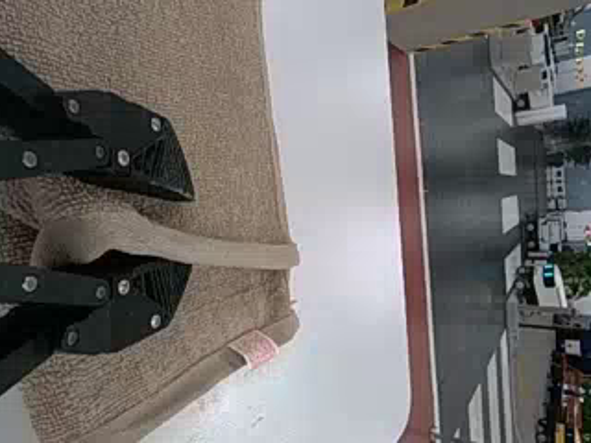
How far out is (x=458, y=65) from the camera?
435.9 centimetres

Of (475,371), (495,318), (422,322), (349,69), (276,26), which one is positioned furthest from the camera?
(495,318)

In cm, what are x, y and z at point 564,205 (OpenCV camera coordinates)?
(916.7, -53.5, 1285.4)

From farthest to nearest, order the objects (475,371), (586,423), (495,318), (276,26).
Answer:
1. (586,423)
2. (495,318)
3. (475,371)
4. (276,26)

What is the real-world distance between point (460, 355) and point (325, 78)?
4012 millimetres

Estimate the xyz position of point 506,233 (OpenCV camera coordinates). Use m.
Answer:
(3.420, 0.195, 6.194)

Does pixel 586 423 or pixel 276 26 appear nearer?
pixel 276 26

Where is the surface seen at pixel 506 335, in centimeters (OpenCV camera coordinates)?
(314.1, 169.2, 568.5)

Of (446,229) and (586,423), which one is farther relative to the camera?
(586,423)

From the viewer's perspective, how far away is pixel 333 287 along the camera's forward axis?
384mm

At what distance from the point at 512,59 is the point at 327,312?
706.9 centimetres

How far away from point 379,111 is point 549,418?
460.94 inches

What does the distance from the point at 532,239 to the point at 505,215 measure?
2.952 meters

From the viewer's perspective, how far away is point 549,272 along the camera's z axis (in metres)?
6.287

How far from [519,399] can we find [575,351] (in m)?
6.967

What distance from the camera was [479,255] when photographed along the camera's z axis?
4626 mm

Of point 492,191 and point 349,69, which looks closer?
point 349,69

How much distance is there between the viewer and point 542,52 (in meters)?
6.774

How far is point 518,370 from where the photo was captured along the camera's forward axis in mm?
6242

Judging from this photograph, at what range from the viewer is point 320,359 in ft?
1.192

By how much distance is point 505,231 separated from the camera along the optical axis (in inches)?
240.05

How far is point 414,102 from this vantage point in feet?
10.141

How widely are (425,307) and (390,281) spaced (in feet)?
9.216
